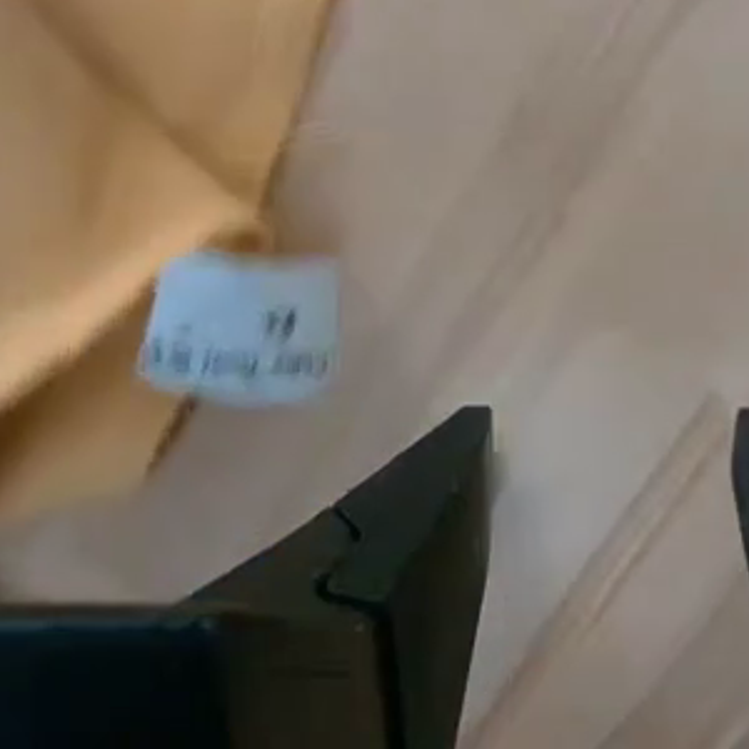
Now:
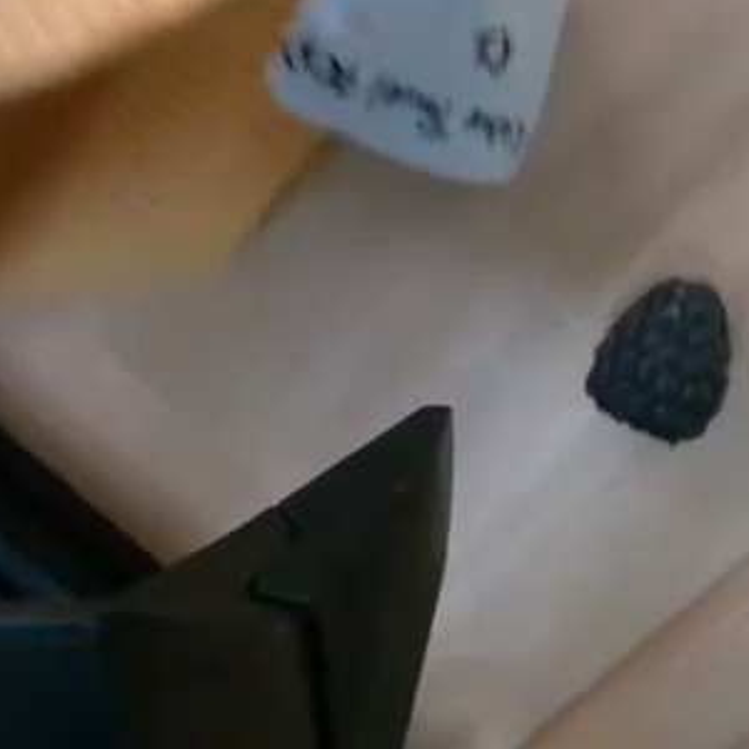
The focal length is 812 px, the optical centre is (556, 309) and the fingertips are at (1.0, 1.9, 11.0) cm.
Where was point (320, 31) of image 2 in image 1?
[163, 340]
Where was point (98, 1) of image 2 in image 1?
[24, 355]
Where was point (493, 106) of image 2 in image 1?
[288, 357]
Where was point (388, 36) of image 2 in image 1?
[207, 332]
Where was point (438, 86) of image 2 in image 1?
[246, 353]
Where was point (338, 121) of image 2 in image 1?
[189, 388]
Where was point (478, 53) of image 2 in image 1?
[269, 328]
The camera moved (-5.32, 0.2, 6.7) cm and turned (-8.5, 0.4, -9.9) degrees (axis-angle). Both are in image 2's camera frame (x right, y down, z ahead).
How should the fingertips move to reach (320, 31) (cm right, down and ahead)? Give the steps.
Same point in image 1: (163, 340)
Lens distortion: small
Corrected for the turn = (163, 340) rotated by (8.5, -0.4, 9.9) degrees = (162, 150)
Shift in x = 162 - 320 = -158 px
Pixels from centre = 162 - 556 = -394 px
Depth = (focal length × move right - pixels from centre × move ahead) / shift = (812 × (-5.32) - (-394) × 6.7) / (-158) = (-4319.84 - (-2639.8)) / (-158) = -1680.04 / (-158) = 10.6 cm
Right of the camera = (x - centre x) × depth / focal length = (320 - 556) × 10.6 / 812 = -3.1 cm
Down from the camera = (y - centre y) × depth / focal length = (31 - 309) × 10.6 / 812 = -3.6 cm
Offset = (right, down, depth) - fingertips = (-3.1, -3.6, 10.6) - (1.0, 1.9, 11.0) = (-4.1, -5.5, -0.4) cm
Between the fingers? no
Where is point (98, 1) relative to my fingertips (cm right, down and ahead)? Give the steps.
Same point in image 1: (24, 355)
Lens distortion: small
Corrected for the turn = (24, 355) rotated by (8.5, -0.4, 9.9) degrees = (20, 140)
Shift in y = 140 - 1 = 139 px
Pixels from centre = 140 - 309 = -169 px
Depth = (focal length × move down - pixels from centre × move ahead) / shift = (812 × 0.2 - (-169) × 6.7) / 139 = (162.4 - (-1132.3)) / 139 = 1294.7 / 139 = 9.3 cm
Right of the camera = (x - centre x) × depth / focal length = (98 - 556) × 9.3 / 812 = -5.2 cm
Down from the camera = (y - centre y) × depth / focal length = (1 - 309) × 9.3 / 812 = -3.5 cm
Offset = (right, down, depth) - fingertips = (-5.2, -3.5, 9.3) - (1.0, 1.9, 11.0) = (-6.2, -5.4, -1.7) cm
Between the fingers? no
